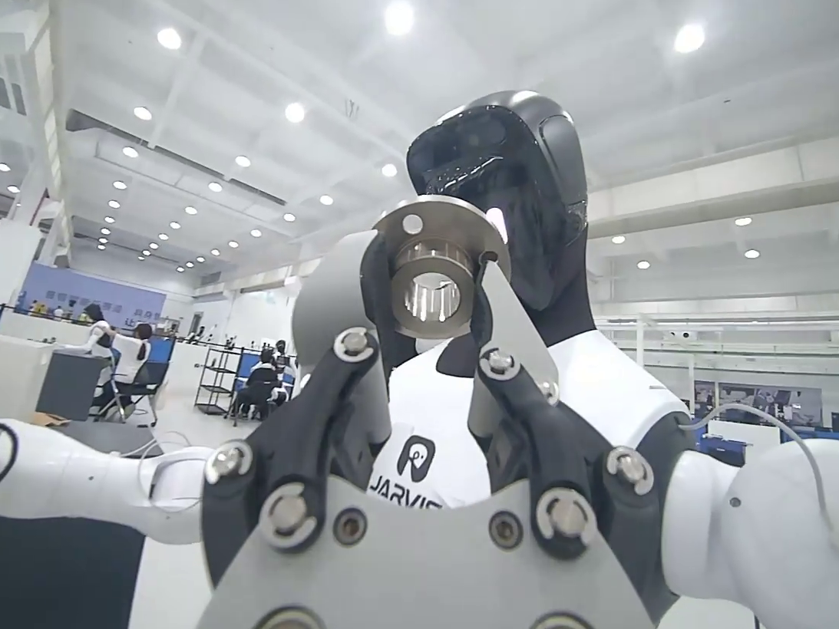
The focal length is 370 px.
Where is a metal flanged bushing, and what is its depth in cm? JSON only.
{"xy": [437, 240], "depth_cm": 13.2}
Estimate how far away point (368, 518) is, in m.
0.060
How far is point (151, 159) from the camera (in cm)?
629.9
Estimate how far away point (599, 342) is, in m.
0.341
